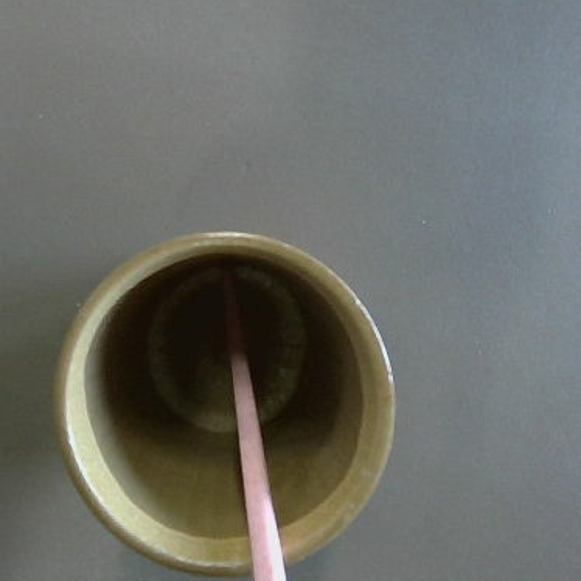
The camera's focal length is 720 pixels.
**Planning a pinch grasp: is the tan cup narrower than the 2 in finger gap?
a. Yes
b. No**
b

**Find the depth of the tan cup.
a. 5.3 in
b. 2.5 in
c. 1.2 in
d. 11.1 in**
d

